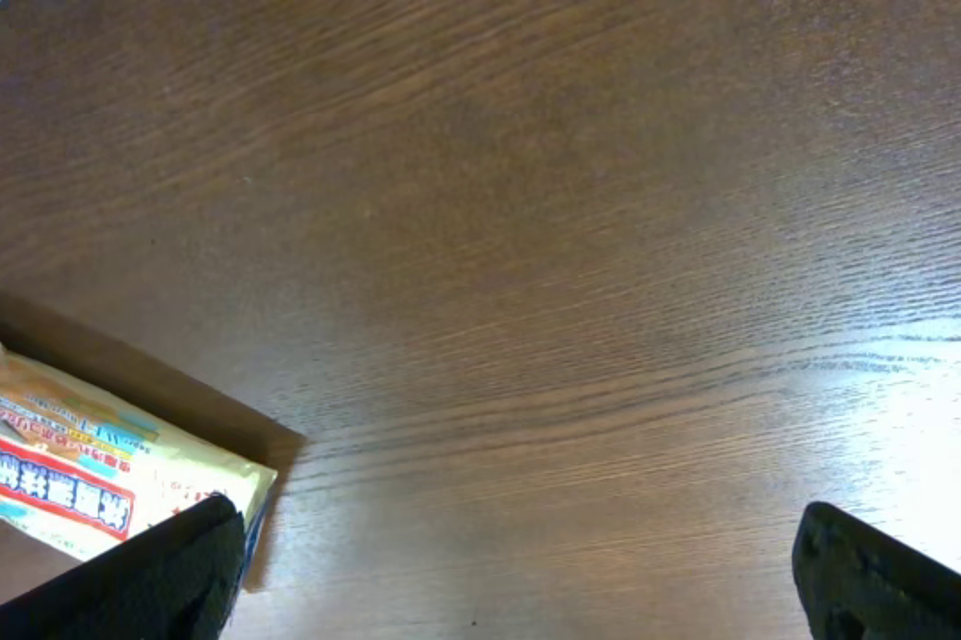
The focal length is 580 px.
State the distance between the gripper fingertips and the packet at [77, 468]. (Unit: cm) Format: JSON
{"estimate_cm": 32.9}
